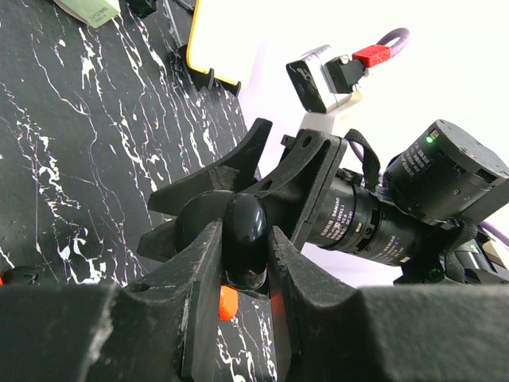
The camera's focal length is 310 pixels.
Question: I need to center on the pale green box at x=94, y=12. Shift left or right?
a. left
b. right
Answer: a. left

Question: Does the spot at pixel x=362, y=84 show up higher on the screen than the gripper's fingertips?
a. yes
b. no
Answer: a. yes

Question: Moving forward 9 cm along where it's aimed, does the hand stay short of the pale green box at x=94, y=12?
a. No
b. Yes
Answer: b. Yes

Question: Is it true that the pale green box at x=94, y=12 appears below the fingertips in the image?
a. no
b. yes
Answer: a. no

